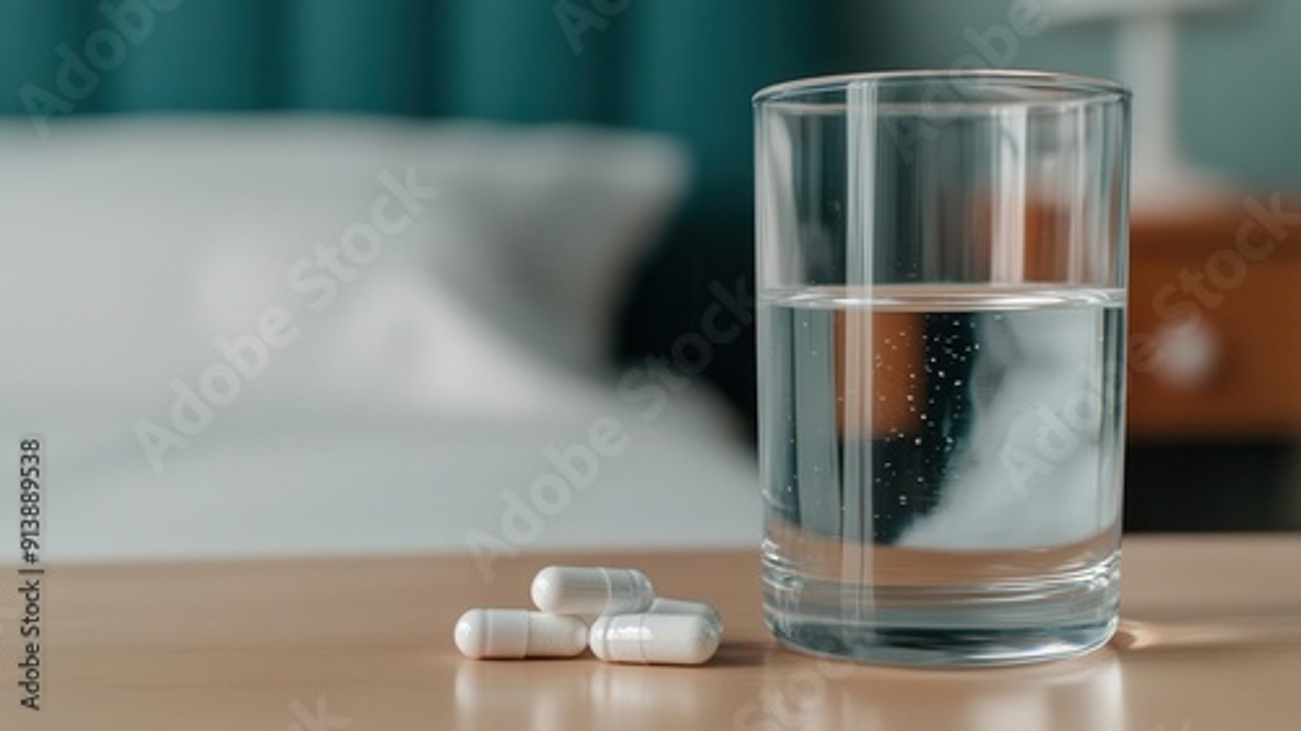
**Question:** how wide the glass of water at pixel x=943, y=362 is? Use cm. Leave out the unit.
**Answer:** 6.0

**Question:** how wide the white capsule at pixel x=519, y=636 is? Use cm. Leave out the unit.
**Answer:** 0.9

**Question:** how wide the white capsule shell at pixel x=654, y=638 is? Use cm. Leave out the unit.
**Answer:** 0.9

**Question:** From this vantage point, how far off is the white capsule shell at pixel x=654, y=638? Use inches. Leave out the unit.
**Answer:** 17.7

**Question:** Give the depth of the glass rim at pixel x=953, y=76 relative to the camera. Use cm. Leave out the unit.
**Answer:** 43.1

